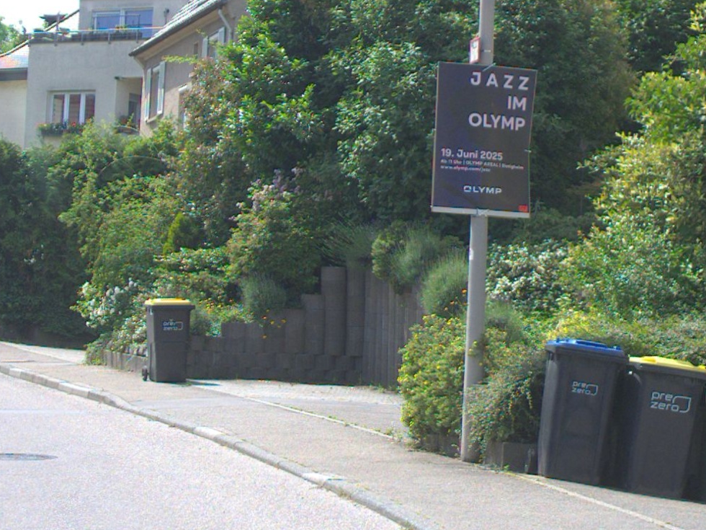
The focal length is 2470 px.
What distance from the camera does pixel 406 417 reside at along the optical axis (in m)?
26.4

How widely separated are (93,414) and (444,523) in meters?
12.4

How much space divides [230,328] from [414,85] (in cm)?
412

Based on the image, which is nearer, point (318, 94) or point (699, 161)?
point (699, 161)

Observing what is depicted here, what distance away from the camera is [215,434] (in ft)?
79.2

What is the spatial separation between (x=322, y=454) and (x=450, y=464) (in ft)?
5.07

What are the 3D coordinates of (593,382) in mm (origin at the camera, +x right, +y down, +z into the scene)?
(1823, 886, 18792)

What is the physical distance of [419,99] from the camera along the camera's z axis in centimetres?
3233

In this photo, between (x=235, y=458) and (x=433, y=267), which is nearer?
(x=235, y=458)

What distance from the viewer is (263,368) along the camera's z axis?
3344cm

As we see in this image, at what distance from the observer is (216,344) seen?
33317mm

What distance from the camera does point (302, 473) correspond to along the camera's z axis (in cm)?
2006

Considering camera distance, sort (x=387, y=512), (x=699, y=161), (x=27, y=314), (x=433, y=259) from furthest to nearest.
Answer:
(x=27, y=314) > (x=433, y=259) > (x=699, y=161) > (x=387, y=512)

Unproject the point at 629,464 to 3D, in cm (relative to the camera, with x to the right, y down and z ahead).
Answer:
(217, 155, 1938)

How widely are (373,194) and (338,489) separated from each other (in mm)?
15144

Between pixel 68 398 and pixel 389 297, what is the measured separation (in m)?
5.25

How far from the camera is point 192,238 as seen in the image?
3611 centimetres

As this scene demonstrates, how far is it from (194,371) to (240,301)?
9.16 feet

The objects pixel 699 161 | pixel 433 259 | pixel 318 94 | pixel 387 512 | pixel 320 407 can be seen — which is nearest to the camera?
pixel 387 512

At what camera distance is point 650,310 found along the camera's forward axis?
20834 millimetres

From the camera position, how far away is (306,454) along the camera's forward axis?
21.7 metres

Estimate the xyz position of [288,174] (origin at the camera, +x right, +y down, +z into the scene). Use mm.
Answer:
(-912, -1275, 34920)

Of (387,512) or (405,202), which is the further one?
(405,202)
